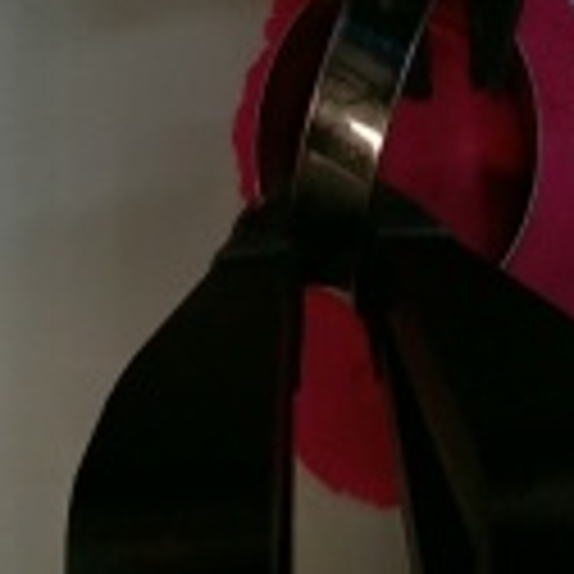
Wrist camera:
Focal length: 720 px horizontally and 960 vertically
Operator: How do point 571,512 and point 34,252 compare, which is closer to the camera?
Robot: point 571,512
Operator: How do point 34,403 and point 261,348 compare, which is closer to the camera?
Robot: point 261,348
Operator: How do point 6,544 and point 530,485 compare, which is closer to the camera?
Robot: point 530,485
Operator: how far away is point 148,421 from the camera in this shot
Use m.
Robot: 0.082 m
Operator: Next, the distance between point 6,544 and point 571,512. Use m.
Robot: 0.129 m
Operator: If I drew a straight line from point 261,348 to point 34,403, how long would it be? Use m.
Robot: 0.081 m
